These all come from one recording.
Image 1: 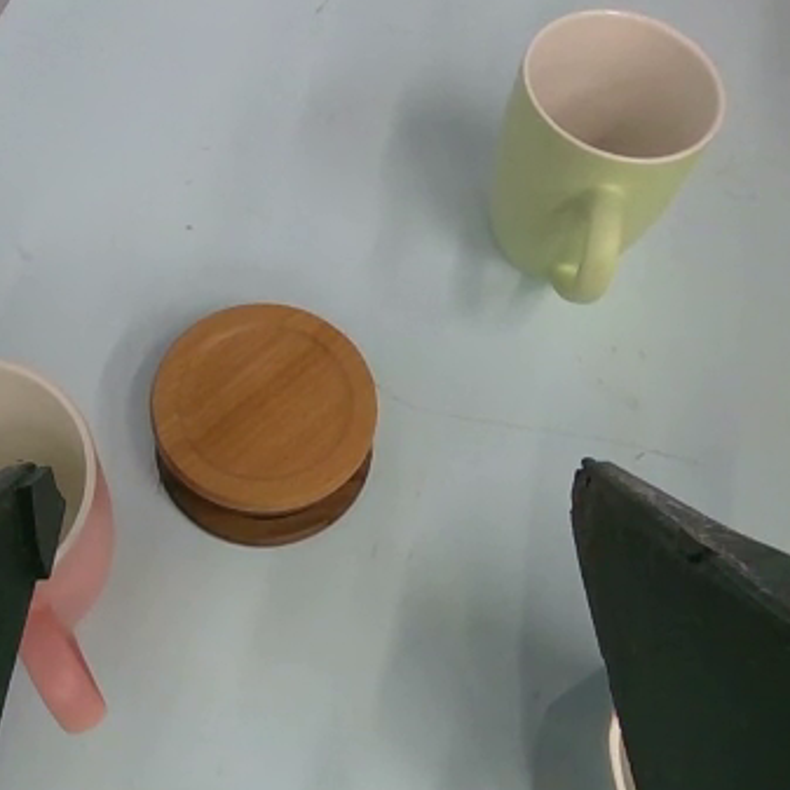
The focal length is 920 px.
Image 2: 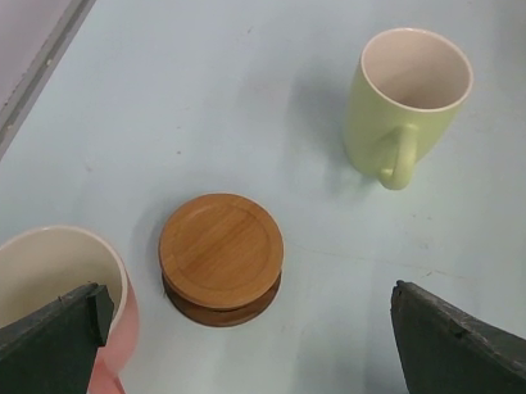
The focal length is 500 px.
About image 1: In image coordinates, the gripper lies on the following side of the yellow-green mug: left.
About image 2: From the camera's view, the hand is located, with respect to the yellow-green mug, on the left.
